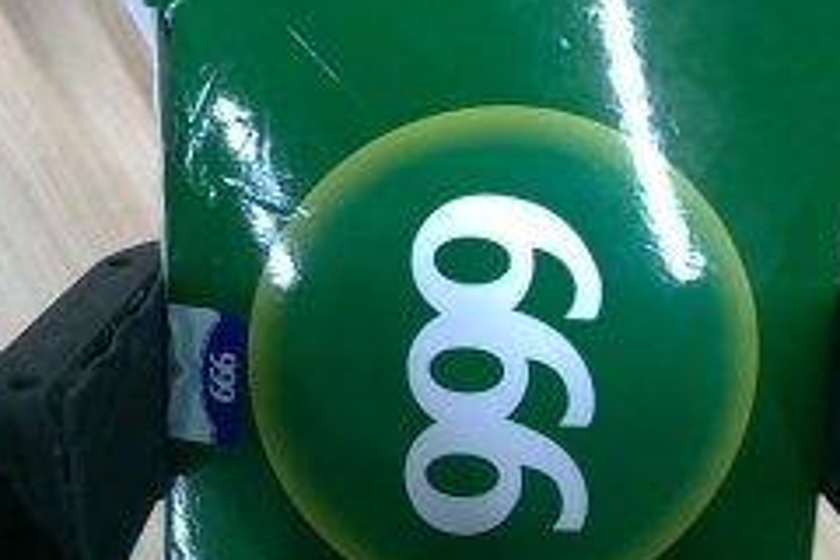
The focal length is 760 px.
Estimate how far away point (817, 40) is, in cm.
7.9
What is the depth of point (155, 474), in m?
0.083
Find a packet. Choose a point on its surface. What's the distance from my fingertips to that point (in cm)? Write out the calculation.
Where the fingertips would meet: pixel (471, 289), depth: about 11.2 cm
Packet: pixel (509, 152), depth: about 8.1 cm
Forward = object depth - fingertip depth = 8.1 - 11.2 = -3.1 cm
Right of the fingertips: about 0.2 cm
Down from the fingertips: about -1.7 cm
Distance = sqrt(forward^2 + right^2 + down^2) = sqrt((-3.1)^2 + 0.2^2 + (-1.7)^2) = 3.5 cm
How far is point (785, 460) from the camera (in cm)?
8.5
